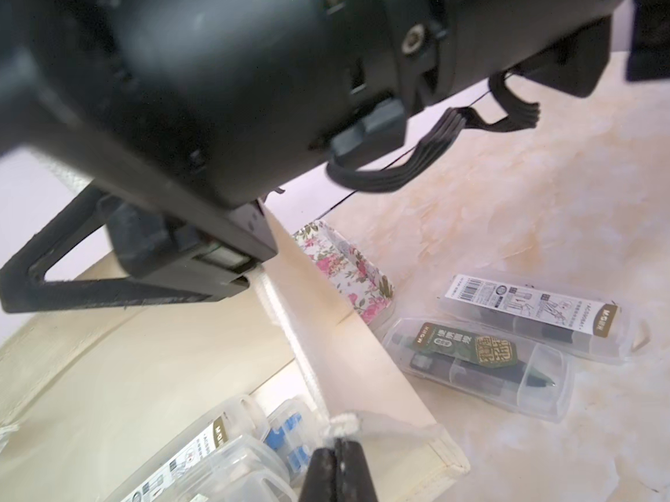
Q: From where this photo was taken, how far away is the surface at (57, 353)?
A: 18.8 cm
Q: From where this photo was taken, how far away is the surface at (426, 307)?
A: 32.7 cm
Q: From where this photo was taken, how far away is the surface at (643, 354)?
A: 23.3 cm
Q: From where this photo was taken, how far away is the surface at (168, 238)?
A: 8.9 cm
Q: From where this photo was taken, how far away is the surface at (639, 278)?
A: 26.8 cm
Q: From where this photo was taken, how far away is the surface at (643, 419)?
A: 21.0 cm
